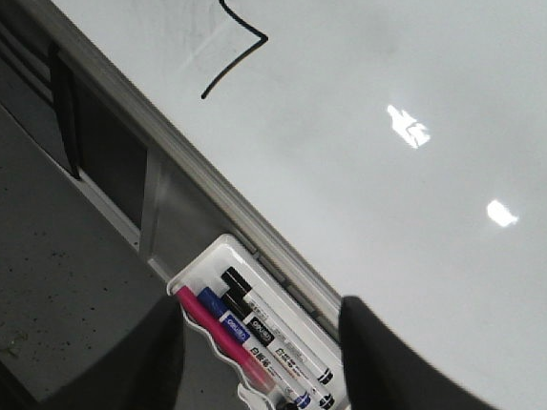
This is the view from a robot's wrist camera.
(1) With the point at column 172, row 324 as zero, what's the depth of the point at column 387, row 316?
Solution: 21 centimetres
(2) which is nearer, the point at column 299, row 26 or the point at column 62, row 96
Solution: The point at column 299, row 26
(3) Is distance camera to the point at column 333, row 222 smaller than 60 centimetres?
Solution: Yes
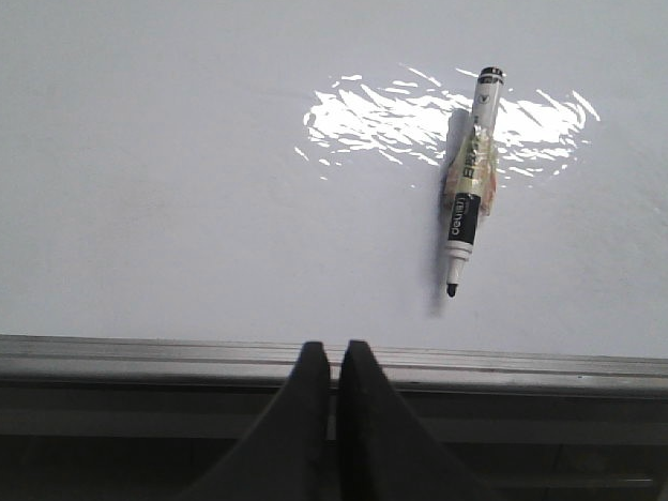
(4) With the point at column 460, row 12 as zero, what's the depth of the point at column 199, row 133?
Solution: -5 centimetres
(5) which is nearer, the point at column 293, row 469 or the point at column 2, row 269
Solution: The point at column 293, row 469
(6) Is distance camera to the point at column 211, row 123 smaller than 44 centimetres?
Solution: Yes
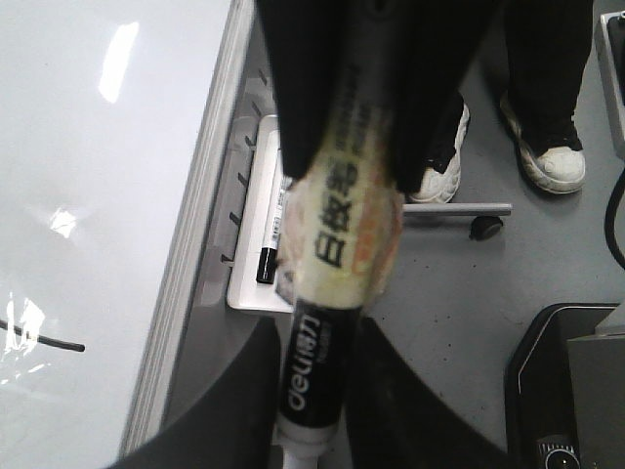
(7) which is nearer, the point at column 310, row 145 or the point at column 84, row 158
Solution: The point at column 310, row 145
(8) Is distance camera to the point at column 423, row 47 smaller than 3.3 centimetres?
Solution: No
